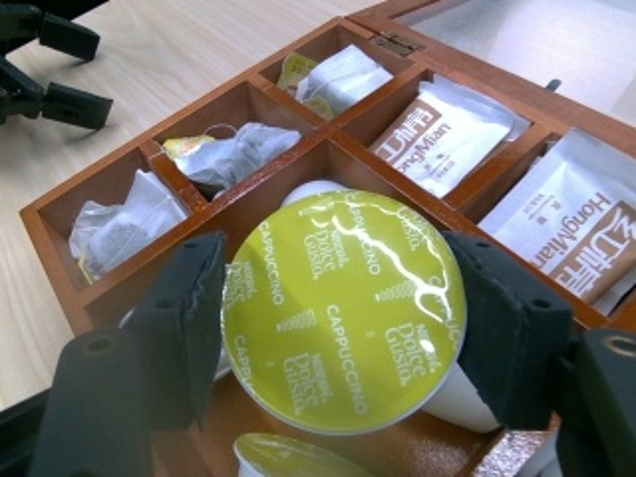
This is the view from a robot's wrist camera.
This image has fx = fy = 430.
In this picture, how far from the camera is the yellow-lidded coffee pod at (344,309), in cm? roughly 8.7 cm
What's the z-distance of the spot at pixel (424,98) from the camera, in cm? roughly 20.7 cm
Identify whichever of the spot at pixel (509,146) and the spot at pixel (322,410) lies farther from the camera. the spot at pixel (509,146)
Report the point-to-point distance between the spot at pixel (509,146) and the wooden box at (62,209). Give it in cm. roughly 19.7 cm
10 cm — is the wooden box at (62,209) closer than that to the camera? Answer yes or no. no
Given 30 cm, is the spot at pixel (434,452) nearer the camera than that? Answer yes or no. yes
